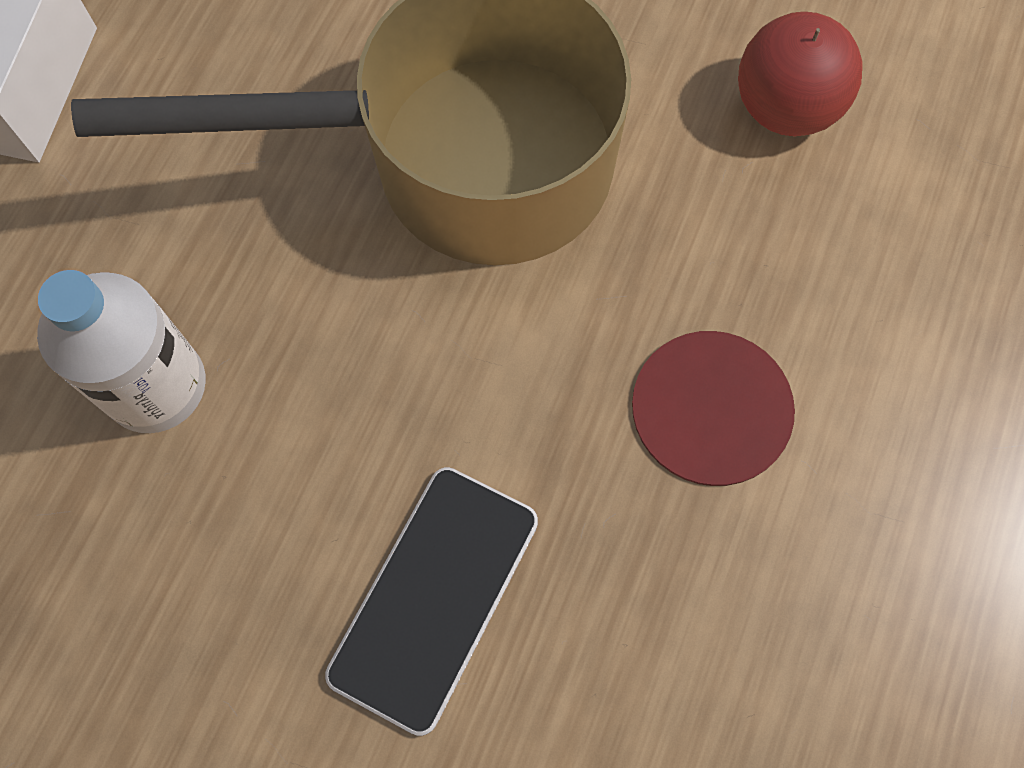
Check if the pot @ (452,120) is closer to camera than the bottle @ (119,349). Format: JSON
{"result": false}

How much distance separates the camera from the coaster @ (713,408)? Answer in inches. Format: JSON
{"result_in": 26.8}

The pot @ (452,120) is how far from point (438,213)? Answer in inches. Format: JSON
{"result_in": 4.7}

